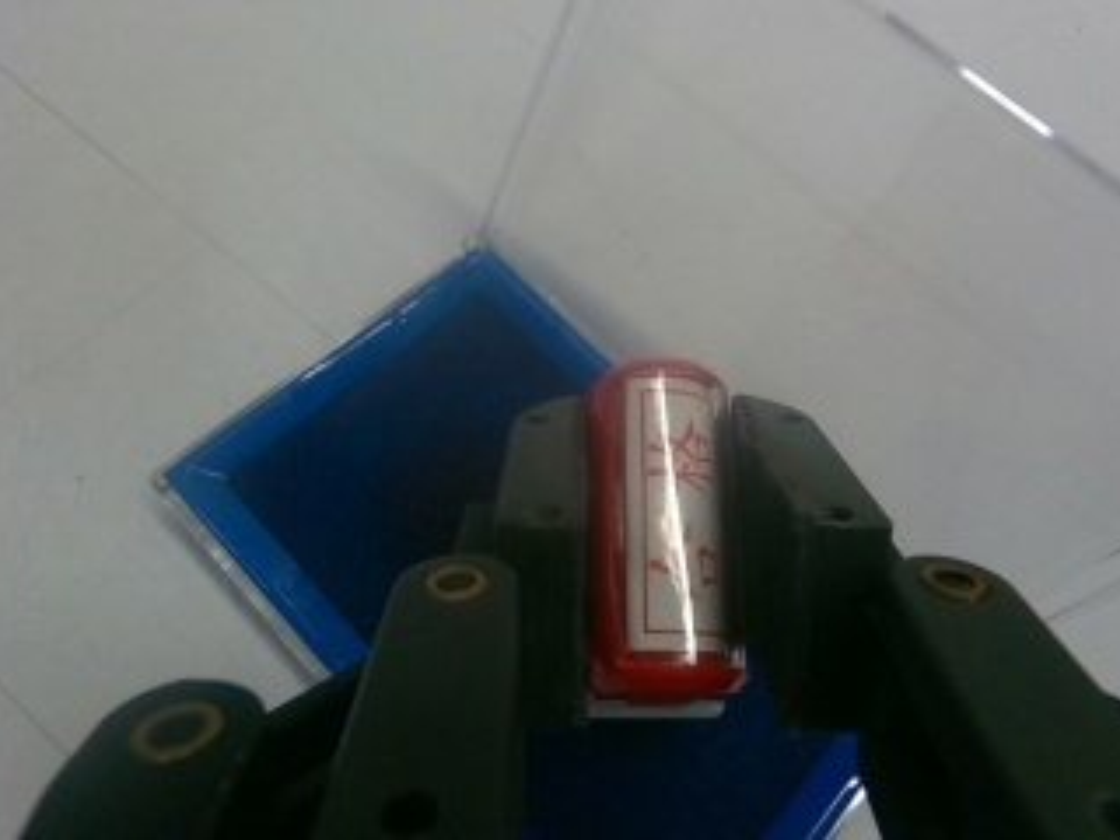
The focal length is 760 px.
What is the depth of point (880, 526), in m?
0.074
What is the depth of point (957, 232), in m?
0.217
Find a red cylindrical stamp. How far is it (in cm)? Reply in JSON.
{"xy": [666, 663], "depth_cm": 8.5}
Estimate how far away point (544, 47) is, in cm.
22.4
